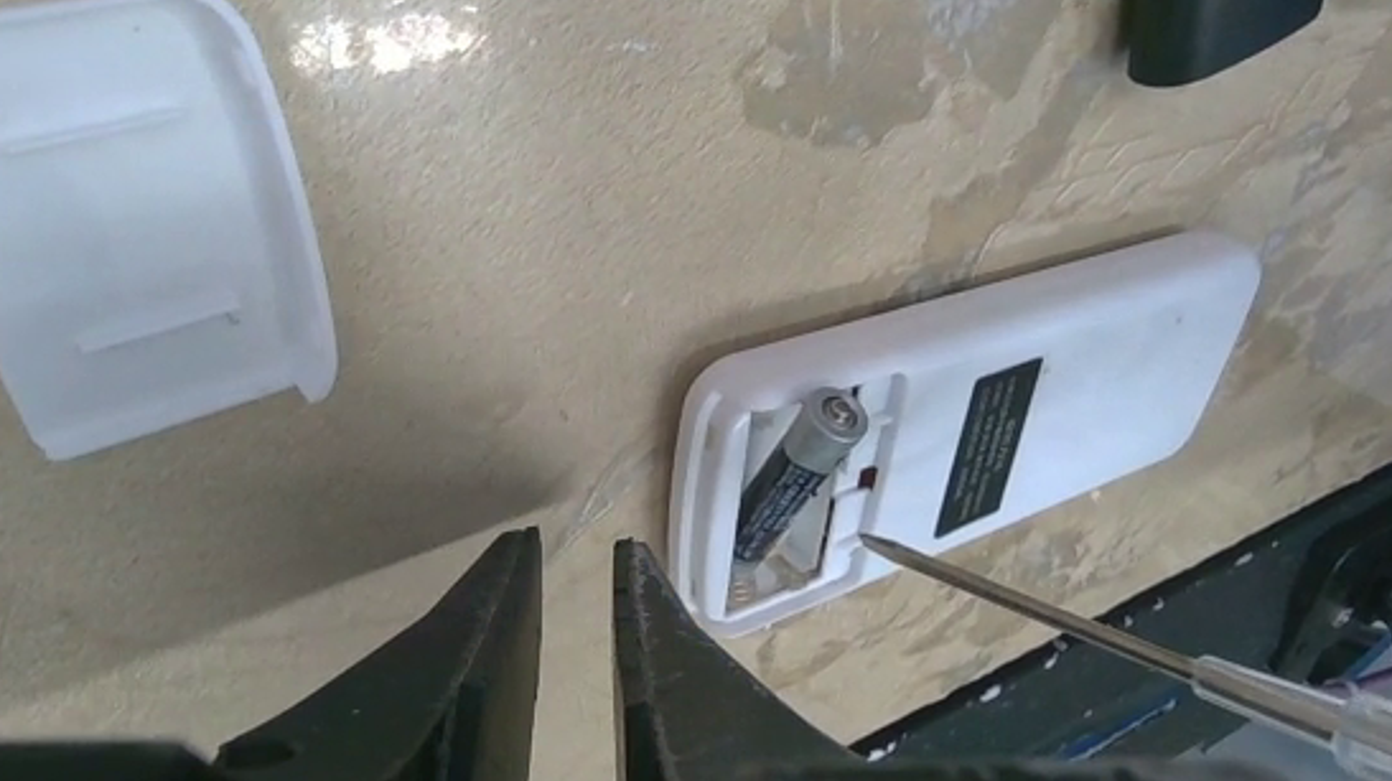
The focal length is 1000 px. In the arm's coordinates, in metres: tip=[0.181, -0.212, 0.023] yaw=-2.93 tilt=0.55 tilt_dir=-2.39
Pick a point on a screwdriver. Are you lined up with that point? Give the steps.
Screwdriver: pixel (1372, 733)
Going straight down, the gripper lands at: (536, 502)
Gap right in the image: about 0.056 m
Gap up in the image: about 0.016 m (as if seen from straight overhead; perspective puts the point's pixel below the landing spot)
Image right, in the arm's axes = (cos(yaw), sin(yaw)) = (cos(-2.93), sin(-2.93)) = (-0.978, -0.210)
Image up, in the arm's axes = (-sin(yaw), cos(yaw)) = (0.210, -0.978)
Move = gap right * image right + gap up * image up = 0.056 * (-0.978, -0.210) + 0.016 * (0.210, -0.978) = (-0.051, -0.027) m
Goal = tip + move = (0.181, -0.212) + (-0.051, -0.027) = (0.130, -0.239) m
Distance to move = sqrt((-0.051)^2 + (-0.027)^2) = 0.058 m
Lined up (within 0.02 m)? 0.058 >= 0.02, so no
